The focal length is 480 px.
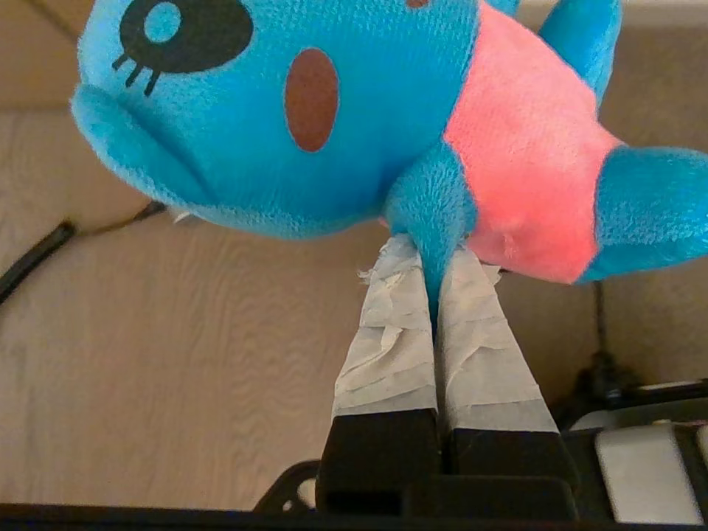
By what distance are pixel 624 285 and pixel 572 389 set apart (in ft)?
0.61

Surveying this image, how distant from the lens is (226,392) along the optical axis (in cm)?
76.6

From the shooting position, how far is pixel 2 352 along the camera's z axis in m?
0.79

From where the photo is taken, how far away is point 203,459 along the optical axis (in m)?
0.76

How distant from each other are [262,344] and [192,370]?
0.12 meters

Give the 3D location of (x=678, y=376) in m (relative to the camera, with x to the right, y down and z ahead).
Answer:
(0.520, 0.178, 0.734)

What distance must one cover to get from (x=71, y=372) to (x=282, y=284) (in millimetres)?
363

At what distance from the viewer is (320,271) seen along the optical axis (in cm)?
76.9

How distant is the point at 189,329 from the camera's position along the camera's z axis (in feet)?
2.53

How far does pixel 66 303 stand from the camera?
78.3cm

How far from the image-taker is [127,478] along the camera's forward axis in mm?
767

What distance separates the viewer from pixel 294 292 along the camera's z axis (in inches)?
30.26

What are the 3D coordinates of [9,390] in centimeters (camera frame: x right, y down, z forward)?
(-54.9, 20.0, 78.1)

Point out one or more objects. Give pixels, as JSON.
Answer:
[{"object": "teal-blue plush toy", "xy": [319, 110]}]

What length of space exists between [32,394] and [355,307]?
0.53m
